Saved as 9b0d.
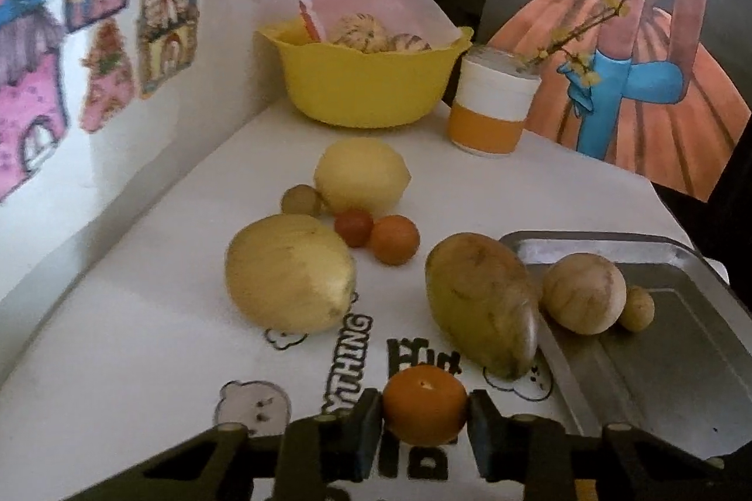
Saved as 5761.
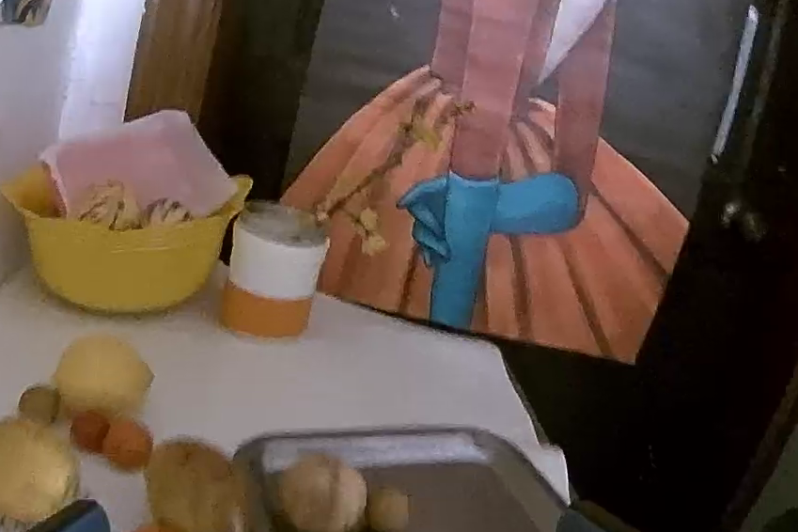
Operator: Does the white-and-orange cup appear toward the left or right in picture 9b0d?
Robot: right
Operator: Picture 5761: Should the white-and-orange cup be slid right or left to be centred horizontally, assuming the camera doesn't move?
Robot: right
